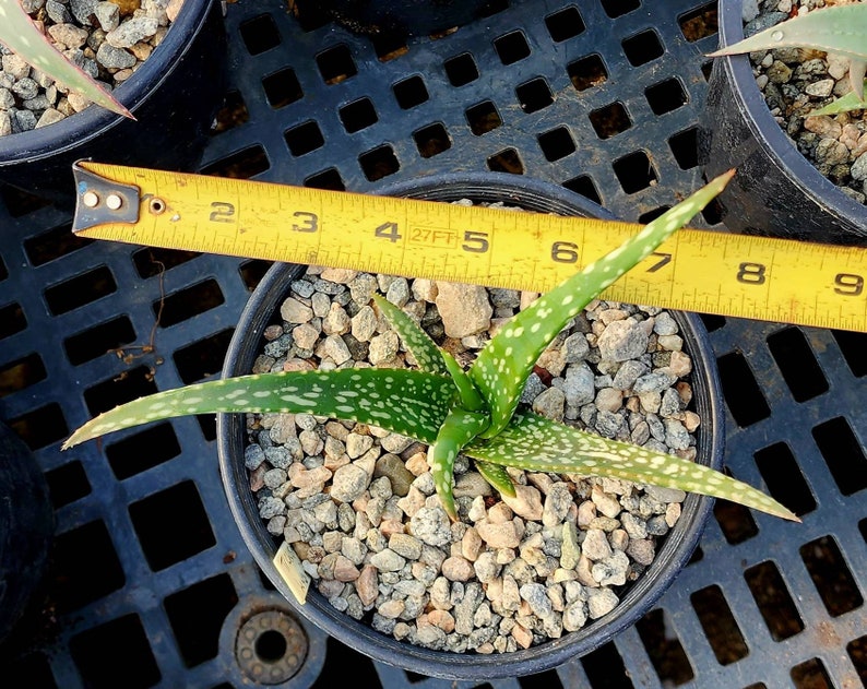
Input: the black plastic nursery pot seen at (405, 650), width
Use cm. Tell me briefly.
Output: About 16 cm, judging by the image.
Input: Can u tell how long the spotted aloe leaf seen at (299, 395) is
Use cm. Tell me briefly.
Output: 11 cm end to end.
Input: How far into the scene is the black plastic nursery pot seen at (405, 650), counting from the camera (cm)? Tell me briefly.
Output: Somewhere near 41 cm.
